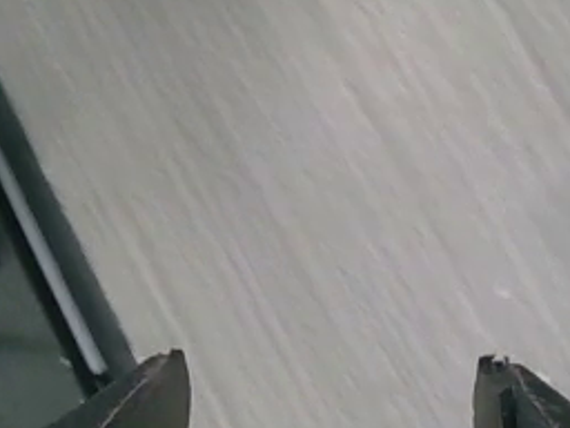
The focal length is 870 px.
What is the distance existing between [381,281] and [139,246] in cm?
12.4

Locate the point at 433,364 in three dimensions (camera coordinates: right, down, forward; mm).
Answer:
(58, 59, 333)

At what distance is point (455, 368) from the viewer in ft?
1.076

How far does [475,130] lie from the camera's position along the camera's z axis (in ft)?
1.041

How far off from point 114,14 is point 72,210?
3.72 inches

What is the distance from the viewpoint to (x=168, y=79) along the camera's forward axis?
391mm

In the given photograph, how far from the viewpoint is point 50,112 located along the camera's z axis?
43.0 cm

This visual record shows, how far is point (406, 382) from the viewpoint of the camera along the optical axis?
34.0 cm

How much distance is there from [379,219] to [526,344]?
7.4 cm

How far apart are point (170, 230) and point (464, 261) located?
139mm

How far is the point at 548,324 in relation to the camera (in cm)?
30.7

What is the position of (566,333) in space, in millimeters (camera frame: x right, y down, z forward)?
(101, 43, 304)

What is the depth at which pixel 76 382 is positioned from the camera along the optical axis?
43.5 cm

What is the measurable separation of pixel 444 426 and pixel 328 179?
10.8cm

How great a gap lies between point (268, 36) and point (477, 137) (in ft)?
0.325

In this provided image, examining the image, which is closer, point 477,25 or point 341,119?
point 477,25

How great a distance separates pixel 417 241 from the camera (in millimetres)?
333

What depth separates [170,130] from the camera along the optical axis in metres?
0.393

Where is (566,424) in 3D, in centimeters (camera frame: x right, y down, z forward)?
(3.6, 2.7, 10.6)
